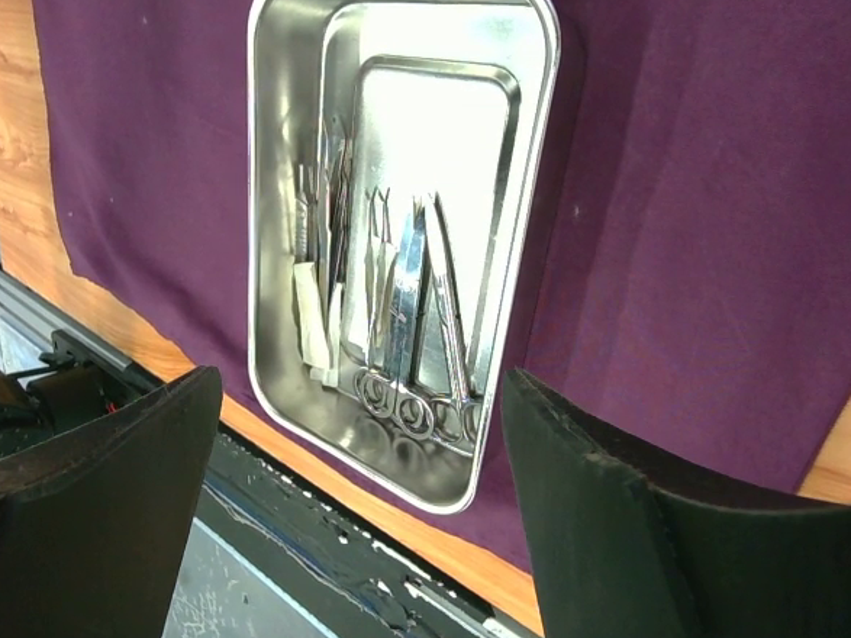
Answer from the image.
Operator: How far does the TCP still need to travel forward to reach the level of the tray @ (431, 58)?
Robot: Approximately 178 mm.
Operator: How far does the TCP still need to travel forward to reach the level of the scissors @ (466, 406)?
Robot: Approximately 74 mm.
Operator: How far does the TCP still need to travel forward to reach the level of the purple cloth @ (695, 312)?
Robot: Approximately 60 mm.
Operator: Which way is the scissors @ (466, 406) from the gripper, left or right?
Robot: Right.
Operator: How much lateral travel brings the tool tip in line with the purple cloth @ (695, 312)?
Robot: 129 mm right or so.
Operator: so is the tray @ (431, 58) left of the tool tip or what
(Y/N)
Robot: N
